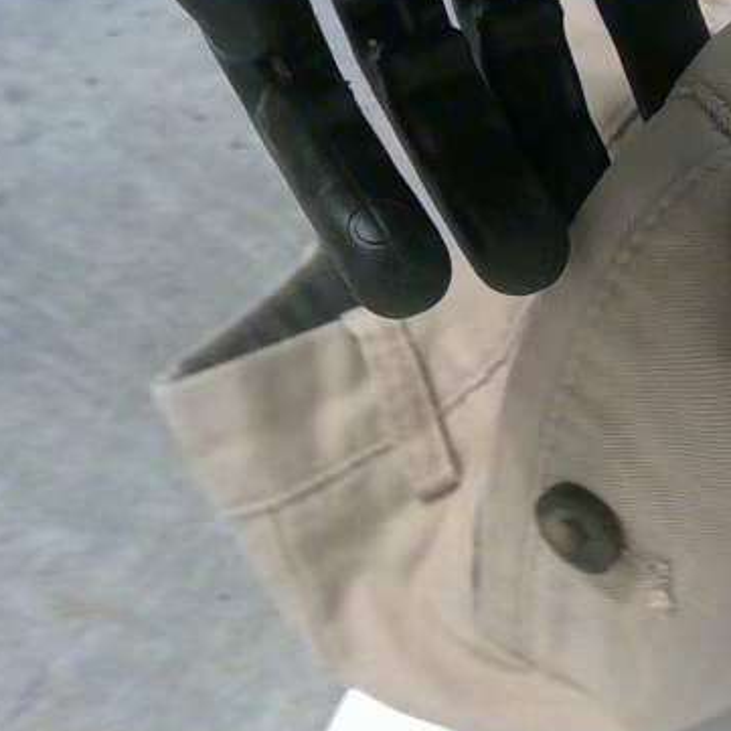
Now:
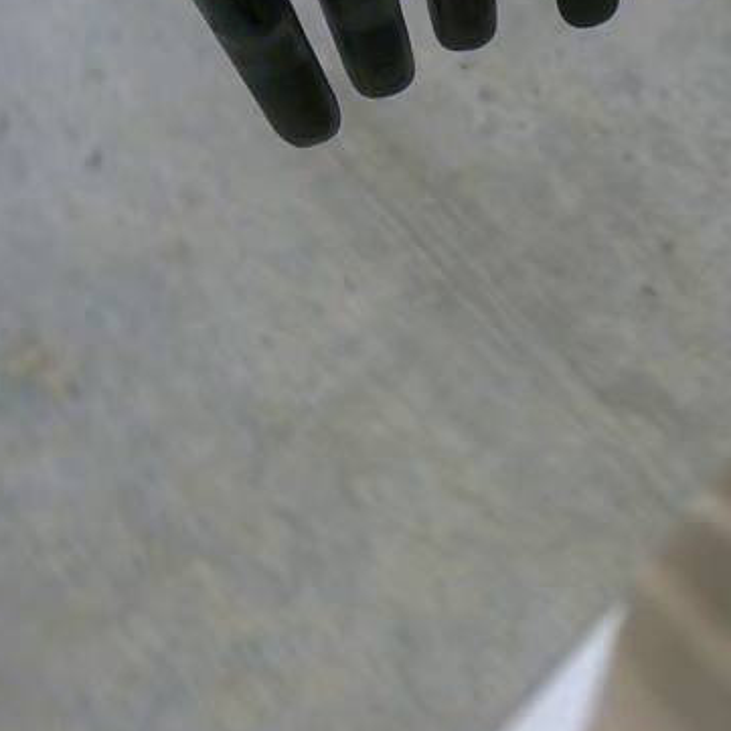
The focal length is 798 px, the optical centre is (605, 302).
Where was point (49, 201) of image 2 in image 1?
out of view
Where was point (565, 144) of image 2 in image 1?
[148, 139]
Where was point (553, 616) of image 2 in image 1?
[267, 728]
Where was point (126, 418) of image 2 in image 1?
out of view
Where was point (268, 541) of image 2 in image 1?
out of view
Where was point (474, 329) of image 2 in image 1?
[62, 387]
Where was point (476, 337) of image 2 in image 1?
[68, 397]
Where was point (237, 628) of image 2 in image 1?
out of view
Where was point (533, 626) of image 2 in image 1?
out of view
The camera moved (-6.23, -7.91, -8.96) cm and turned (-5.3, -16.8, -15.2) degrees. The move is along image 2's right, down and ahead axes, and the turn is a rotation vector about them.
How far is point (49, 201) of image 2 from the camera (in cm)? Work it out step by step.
Same point in image 1: out of view, so can't triangulate
Depth by eye ≈ 53.3 cm
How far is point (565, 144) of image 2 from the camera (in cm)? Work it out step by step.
Same point in image 1: (148, 139)
Lens distortion: small
Corrected for the turn = (148, 139) rotated by (5.3, 16.8, 15.2) degrees = (472, 5)
Parallax in y = 5 − 144 = -139 px
Pixels from centre = 5 − 302 = -297 px
Depth = (focal length × move down − pixels from centre × move ahead) / parallax = (798 × (-7.91) − (-297) × (-8.96)) / (-139) = (-6312.18 − 2661.12) / (-139) = -8973.3 / (-139) = 64.6 cm
